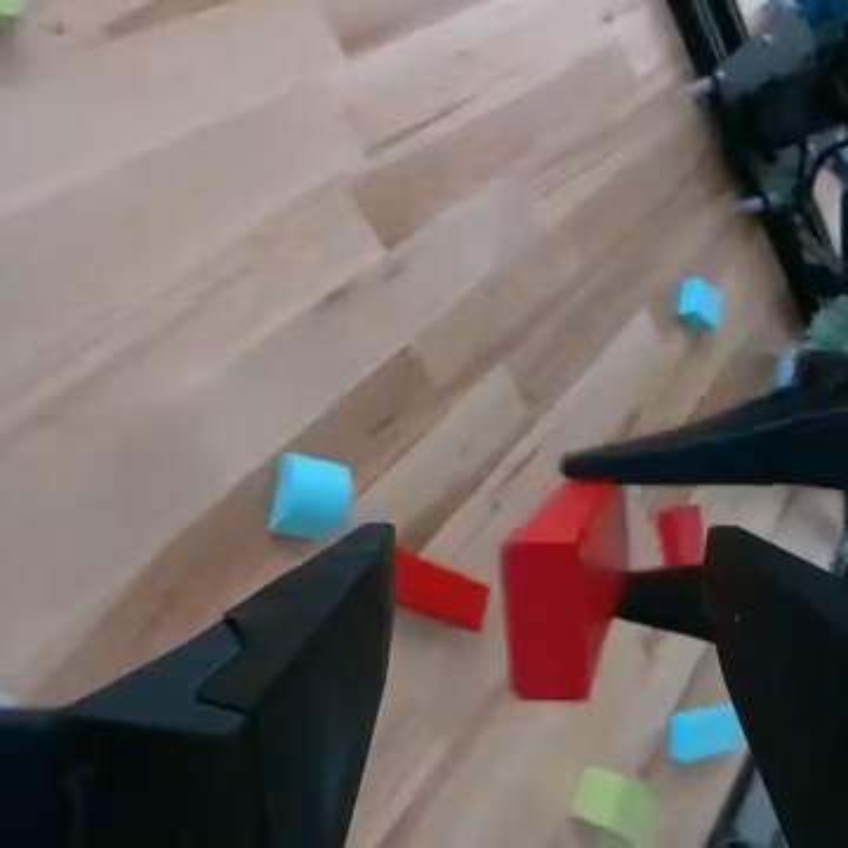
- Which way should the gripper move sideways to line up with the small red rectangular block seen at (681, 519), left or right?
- Right.
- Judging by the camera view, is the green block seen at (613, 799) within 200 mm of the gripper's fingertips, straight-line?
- No.
